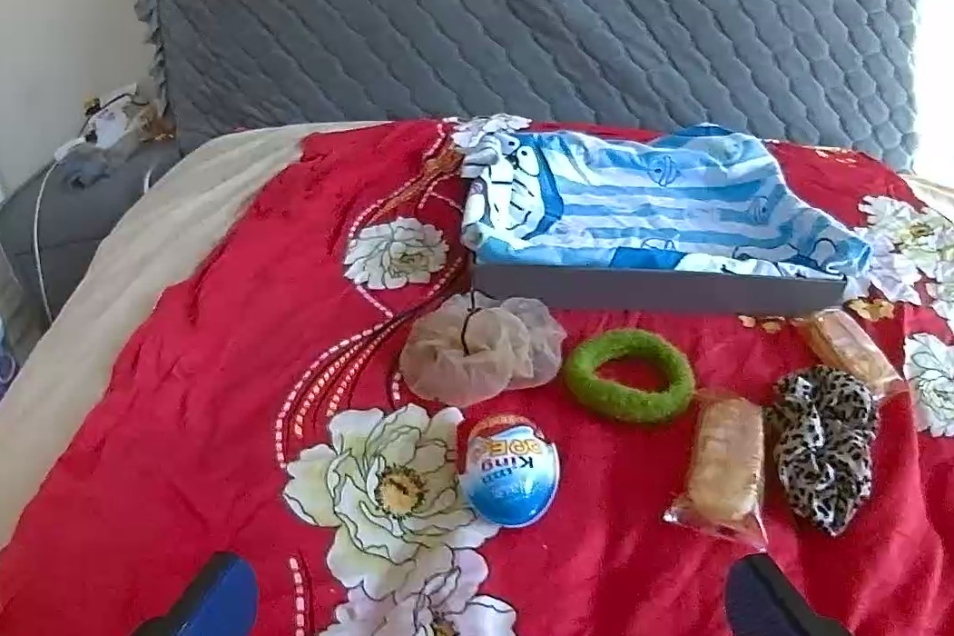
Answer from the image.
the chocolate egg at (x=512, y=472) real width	5.2 centimeters
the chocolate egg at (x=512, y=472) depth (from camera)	28.0 centimeters
